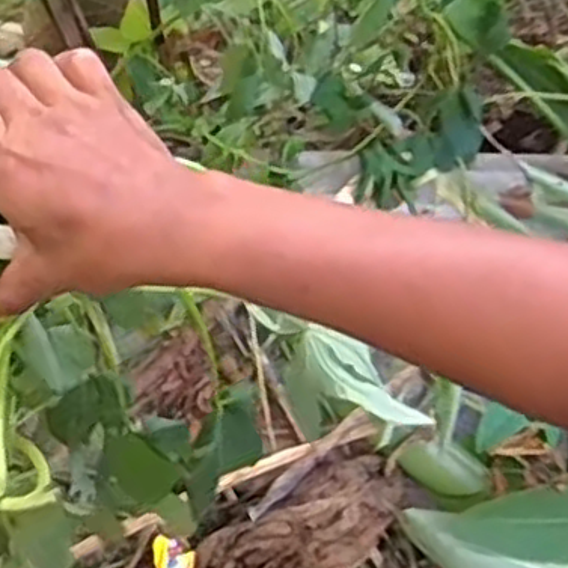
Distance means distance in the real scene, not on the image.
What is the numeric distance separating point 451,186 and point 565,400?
0.958 metres

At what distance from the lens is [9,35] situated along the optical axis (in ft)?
6.317

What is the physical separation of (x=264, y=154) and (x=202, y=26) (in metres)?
0.199

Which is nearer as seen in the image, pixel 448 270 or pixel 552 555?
pixel 448 270

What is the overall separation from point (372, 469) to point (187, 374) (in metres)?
0.273

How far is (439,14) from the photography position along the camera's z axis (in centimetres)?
122.4

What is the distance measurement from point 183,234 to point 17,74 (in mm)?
110

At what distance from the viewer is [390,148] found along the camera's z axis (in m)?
1.294

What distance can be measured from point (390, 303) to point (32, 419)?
31.4 cm

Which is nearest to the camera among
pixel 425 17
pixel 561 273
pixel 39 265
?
pixel 561 273

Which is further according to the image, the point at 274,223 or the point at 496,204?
the point at 496,204

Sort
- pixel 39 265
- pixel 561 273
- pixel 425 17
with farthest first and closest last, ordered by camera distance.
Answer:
pixel 425 17
pixel 39 265
pixel 561 273

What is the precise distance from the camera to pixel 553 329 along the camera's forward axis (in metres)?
0.350

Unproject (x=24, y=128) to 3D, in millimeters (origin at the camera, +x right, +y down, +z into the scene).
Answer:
(-106, -64, 383)

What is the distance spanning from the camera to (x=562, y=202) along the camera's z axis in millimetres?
1244

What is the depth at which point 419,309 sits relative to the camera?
365 millimetres

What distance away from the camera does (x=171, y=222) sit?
381 mm

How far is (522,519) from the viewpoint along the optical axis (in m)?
1.247

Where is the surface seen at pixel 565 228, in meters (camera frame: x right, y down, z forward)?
(0.357, -0.072, 1.246)

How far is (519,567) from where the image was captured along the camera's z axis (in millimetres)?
1242

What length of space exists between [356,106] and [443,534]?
1.865 ft

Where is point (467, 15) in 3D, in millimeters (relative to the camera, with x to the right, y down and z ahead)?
(231, -339, 1210)
